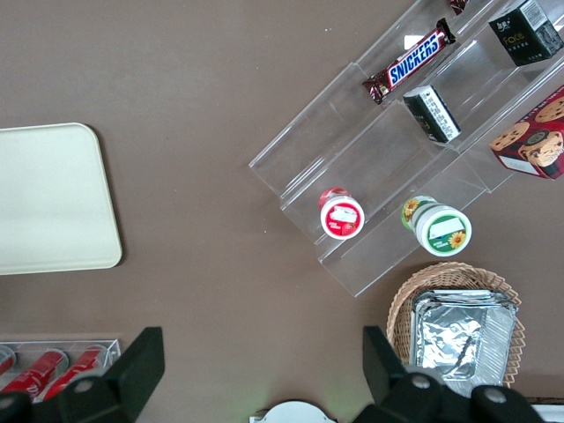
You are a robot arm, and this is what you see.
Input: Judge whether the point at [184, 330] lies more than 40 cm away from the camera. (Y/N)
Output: Y
